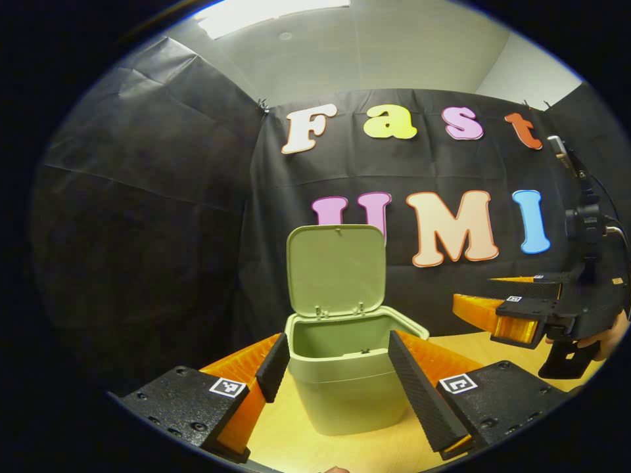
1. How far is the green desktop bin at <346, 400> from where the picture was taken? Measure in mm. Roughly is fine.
235 millimeters
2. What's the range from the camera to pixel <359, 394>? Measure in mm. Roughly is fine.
232 millimeters
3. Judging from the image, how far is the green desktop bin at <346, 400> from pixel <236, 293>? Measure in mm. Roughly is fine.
701 millimeters
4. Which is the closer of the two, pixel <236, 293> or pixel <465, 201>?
pixel <465, 201>
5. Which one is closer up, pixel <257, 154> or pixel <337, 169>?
pixel <337, 169>
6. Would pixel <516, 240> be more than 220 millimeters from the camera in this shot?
yes
